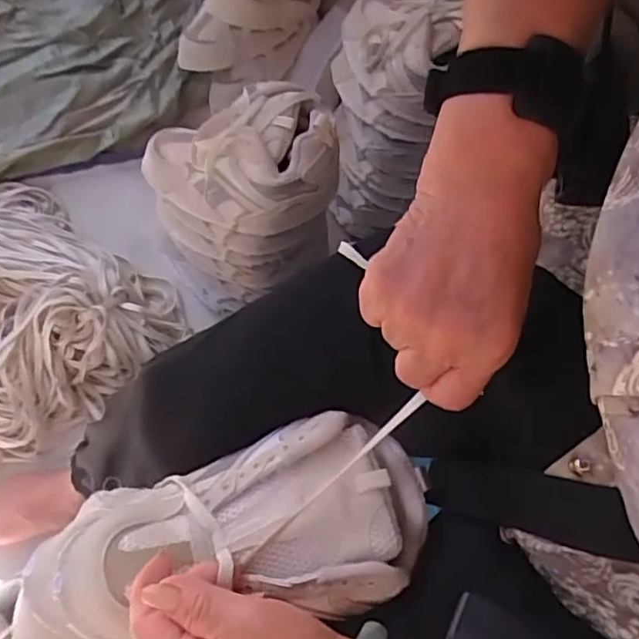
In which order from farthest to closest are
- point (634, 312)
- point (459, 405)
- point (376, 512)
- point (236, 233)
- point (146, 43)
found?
point (146, 43) > point (236, 233) > point (376, 512) > point (459, 405) > point (634, 312)

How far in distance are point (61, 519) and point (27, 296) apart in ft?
0.920

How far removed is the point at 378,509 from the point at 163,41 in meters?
0.888

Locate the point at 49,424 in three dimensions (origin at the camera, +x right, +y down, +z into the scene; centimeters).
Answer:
(-33.7, 13.1, 79.3)

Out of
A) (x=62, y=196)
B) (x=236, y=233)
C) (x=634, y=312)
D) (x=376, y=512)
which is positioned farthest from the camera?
(x=62, y=196)

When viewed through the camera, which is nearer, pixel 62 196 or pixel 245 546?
pixel 245 546

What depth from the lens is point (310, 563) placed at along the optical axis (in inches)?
13.71

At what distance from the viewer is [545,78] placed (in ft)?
0.832

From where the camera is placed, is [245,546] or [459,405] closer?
[459,405]

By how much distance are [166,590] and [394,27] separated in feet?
1.692

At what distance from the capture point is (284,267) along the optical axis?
63.6 cm

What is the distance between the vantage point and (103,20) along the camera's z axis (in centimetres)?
99.3

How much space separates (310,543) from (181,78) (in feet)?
2.686

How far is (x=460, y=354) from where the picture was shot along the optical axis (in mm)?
266

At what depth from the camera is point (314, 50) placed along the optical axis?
86.2 centimetres

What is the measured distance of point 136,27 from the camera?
102.3cm

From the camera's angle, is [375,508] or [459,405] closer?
[459,405]

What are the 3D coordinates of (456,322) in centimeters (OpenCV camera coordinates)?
(6.0, 0.1, 26.1)

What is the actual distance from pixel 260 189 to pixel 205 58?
1.271ft

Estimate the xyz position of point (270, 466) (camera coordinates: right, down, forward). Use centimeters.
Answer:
(-2.9, 8.9, 37.3)

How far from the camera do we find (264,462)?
376 millimetres

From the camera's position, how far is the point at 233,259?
2.061 feet

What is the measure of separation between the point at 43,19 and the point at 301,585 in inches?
40.11
